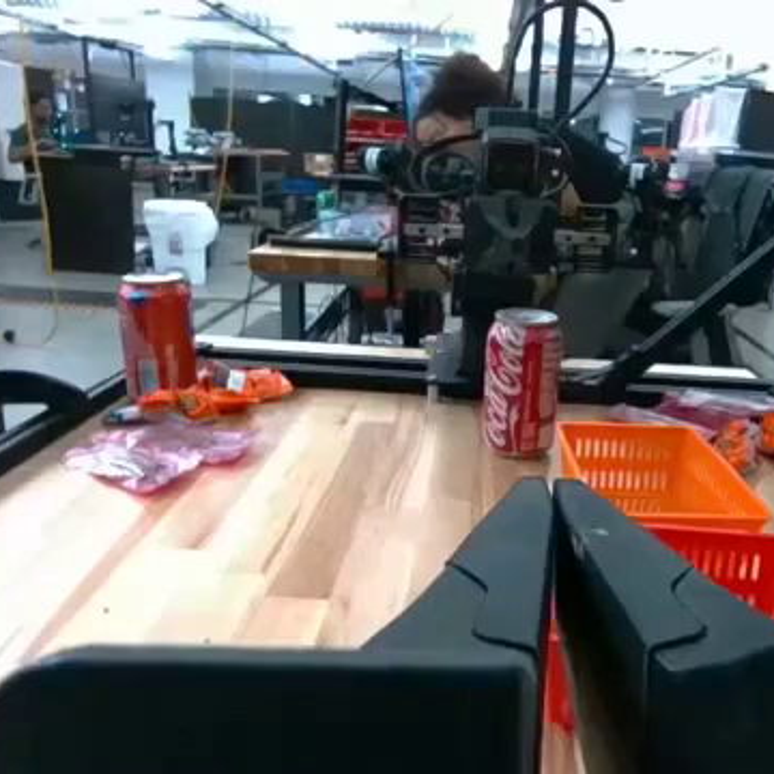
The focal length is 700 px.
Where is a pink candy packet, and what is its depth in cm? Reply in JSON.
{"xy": [147, 454], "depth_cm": 57.2}
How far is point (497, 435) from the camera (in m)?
0.614
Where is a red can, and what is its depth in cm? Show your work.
Position in the image: (523, 347)
Edges: (515, 454), (526, 310)
Size in the image = √((526 - 515)² + (454 - 310)²) = 144 px
Physical size ≈ 12.5 cm
Depth = focal length · physical size / size in the image = 700 · 12.5 / 144 = 60.8 cm
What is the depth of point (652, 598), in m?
0.068
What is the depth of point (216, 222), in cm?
532.3
